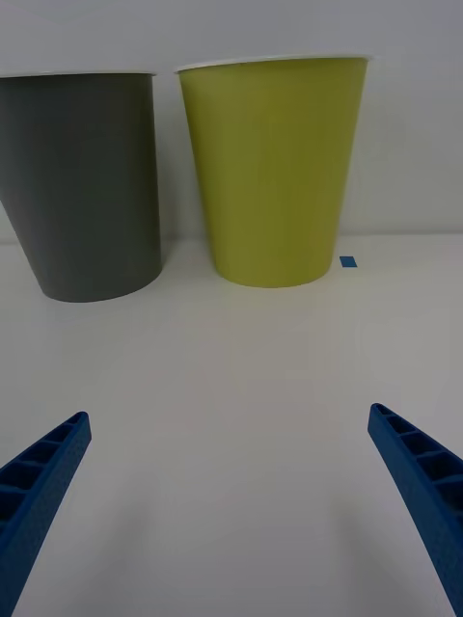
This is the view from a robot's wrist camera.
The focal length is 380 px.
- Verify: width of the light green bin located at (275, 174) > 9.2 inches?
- no
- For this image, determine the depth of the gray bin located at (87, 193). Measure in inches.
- 14.9 inches
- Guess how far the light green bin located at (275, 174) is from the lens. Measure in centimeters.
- 37.9 centimeters
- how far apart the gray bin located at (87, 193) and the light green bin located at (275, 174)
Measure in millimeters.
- 190 millimeters
